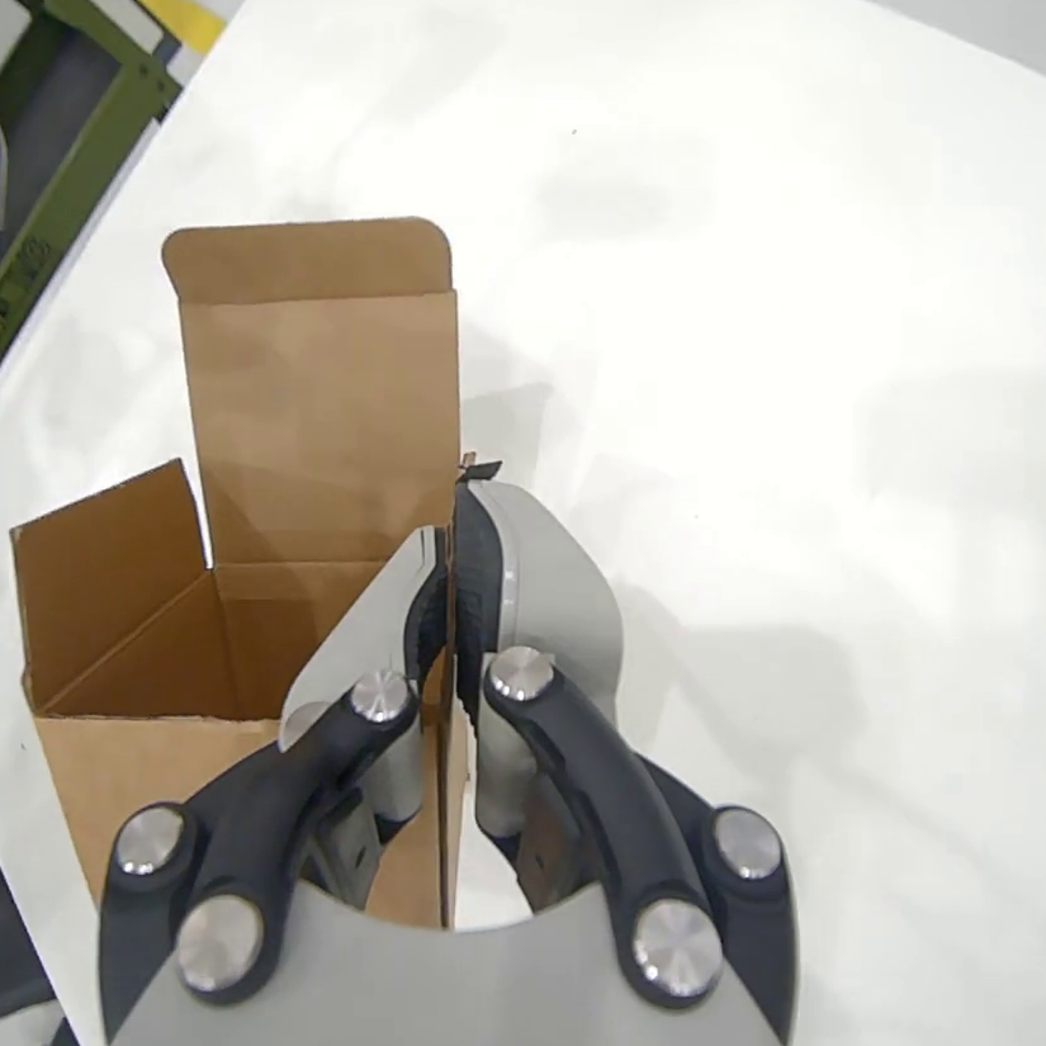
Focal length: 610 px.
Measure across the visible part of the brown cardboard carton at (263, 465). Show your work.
Actual size ≈ 15.8 cm
Edges: (71, 831), (392, 220)
Size in pixels = √((392 − 71)² + (831 − 220)²) = 690 px
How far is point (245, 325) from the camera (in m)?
0.169
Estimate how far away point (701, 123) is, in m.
0.228
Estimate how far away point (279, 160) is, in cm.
31.8
